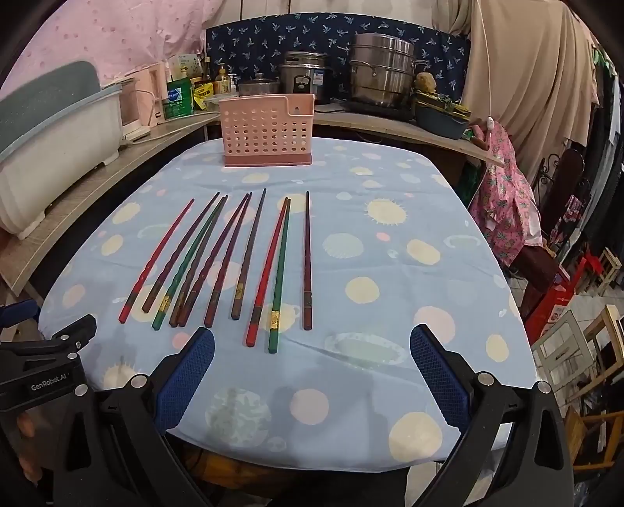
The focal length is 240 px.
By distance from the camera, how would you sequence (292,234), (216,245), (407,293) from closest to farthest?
(407,293)
(216,245)
(292,234)

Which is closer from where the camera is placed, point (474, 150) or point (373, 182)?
point (373, 182)

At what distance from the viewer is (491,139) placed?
2.535ft

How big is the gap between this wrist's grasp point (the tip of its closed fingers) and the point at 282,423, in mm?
90

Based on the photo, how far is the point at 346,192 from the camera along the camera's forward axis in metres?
0.387

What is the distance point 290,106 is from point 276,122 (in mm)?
63

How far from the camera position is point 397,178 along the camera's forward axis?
0.443 meters

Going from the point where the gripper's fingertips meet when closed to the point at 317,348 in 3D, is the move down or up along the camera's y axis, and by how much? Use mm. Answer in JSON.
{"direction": "down", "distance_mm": 38}

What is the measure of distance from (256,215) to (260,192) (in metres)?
0.069

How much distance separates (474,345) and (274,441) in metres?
0.206

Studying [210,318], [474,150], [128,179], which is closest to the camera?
[210,318]

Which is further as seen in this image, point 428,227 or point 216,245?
point 428,227

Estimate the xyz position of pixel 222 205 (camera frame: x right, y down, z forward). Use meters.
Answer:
(-0.141, -0.088, 0.350)

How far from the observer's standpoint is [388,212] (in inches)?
13.78

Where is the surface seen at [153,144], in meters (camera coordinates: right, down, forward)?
(-0.396, -0.292, 0.448)

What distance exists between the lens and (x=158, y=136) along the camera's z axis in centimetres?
50.4

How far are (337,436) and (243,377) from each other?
88 millimetres

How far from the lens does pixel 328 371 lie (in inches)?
7.23

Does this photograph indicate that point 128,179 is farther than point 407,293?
Yes

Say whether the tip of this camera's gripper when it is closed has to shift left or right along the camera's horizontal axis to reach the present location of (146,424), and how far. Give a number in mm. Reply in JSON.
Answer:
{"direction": "left", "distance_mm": 49}

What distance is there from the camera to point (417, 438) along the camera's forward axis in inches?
5.46

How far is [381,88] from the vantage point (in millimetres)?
733

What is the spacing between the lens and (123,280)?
0.237m

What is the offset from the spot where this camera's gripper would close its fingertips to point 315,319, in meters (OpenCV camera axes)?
(0.000, 0.017, 0.090)

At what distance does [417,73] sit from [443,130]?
16.59 inches

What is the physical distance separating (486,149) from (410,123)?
35.1 cm

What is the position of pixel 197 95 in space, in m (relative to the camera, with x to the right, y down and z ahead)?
(-0.552, -0.789, 0.844)
